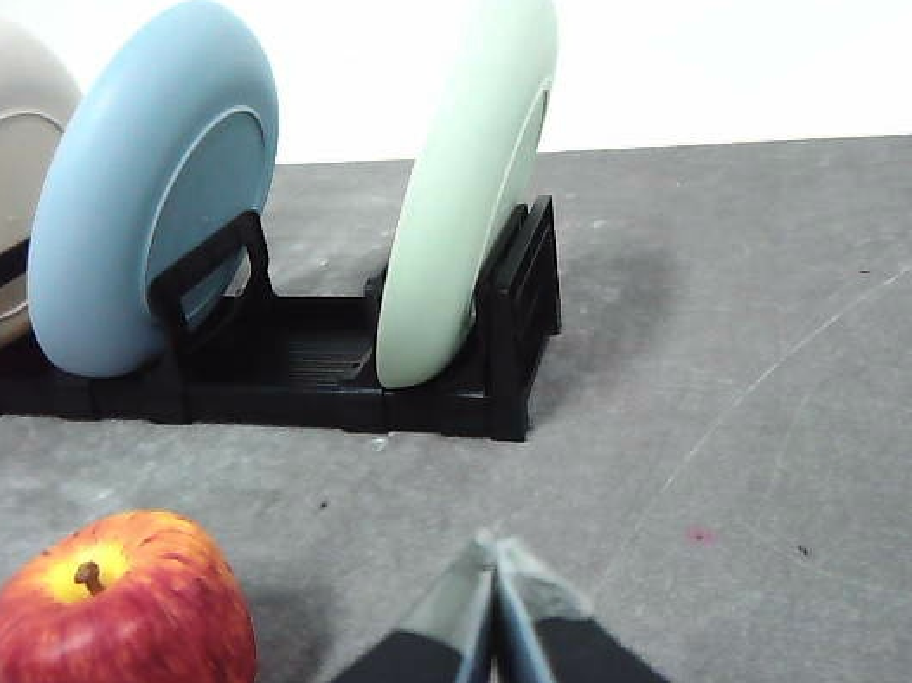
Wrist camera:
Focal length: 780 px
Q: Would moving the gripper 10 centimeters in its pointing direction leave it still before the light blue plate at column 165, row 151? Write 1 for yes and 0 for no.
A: 1
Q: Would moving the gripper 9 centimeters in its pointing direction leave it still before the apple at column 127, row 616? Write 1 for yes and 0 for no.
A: 0
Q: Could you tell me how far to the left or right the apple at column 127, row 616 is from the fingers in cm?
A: 10.1 centimeters left
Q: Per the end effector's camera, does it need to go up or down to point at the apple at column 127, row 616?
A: Down
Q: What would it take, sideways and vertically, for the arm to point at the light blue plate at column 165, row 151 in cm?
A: 14.0 centimeters left, 5.4 centimeters up
